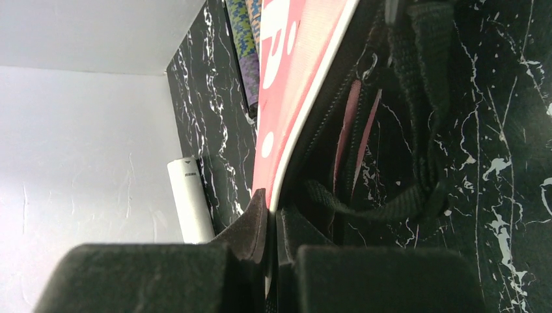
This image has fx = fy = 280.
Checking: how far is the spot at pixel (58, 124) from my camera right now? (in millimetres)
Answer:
640 mm
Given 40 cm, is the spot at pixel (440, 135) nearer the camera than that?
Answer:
Yes
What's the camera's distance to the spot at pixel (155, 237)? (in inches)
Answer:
28 in
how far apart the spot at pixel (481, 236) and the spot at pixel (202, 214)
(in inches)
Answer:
20 in
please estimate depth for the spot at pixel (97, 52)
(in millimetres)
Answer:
636 mm
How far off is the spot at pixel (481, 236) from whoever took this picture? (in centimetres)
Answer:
22 cm
